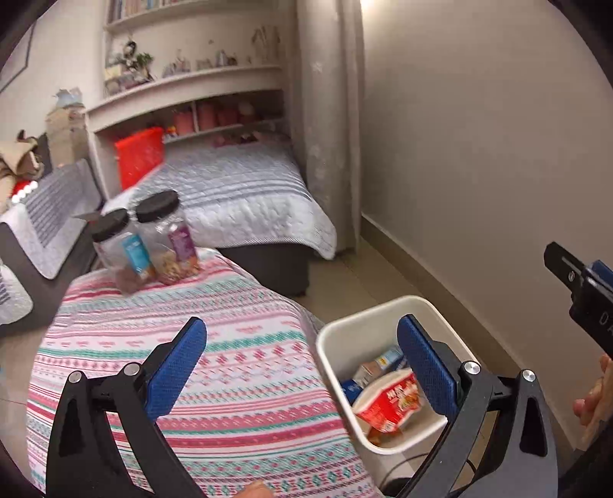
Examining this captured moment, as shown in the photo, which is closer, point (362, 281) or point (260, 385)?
point (260, 385)

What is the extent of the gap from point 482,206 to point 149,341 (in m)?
0.78

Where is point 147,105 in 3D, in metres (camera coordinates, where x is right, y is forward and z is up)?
(-0.632, 0.671, 0.605)

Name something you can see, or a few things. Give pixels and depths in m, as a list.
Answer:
- red box (140,155): 0.667 m
- grey quilt (238,192): 0.503 m
- red noodle cup (387,402): 0.344 m
- white square bin (337,337): 0.362 m
- small carton (377,366): 0.394 m
- striped pink cloth (215,383): 0.276 m

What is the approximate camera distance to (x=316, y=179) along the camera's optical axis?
26.66 inches

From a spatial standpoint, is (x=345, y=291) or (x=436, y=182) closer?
(x=436, y=182)

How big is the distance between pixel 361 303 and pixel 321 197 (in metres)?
0.36

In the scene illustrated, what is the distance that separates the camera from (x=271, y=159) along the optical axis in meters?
0.66

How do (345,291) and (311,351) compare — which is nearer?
(311,351)

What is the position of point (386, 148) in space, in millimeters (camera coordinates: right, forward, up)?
(299, 735, 369)

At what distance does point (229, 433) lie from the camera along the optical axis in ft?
0.72

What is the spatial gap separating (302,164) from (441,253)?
0.51 m

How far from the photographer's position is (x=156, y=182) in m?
0.56

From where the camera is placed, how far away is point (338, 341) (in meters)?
0.37

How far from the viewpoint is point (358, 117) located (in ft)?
1.94

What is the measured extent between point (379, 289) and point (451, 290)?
24.6 cm

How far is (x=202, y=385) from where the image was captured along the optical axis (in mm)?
271

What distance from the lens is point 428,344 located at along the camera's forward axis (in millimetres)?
83
